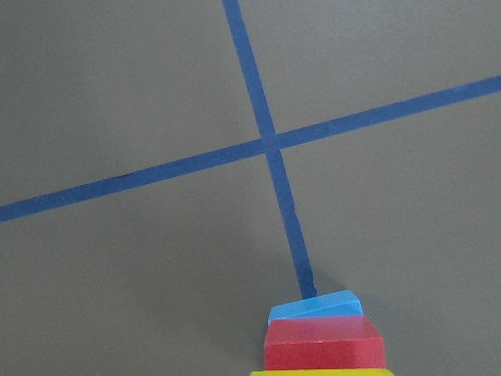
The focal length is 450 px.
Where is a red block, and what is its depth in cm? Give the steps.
Pixel: (314, 342)
Opposite edges: (265, 344), (383, 341)
Size in the image = √((383 - 265)² + (344 - 341)²) = 118 px
Actual size ≈ 5.0 cm
Distance = focal length · actual size / size in the image = 450 · 5.0 / 118 = 19.1 cm
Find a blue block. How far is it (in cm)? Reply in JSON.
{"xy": [336, 305], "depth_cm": 24.0}
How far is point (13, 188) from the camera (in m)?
0.29
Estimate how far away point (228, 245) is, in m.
0.29
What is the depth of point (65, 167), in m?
0.29
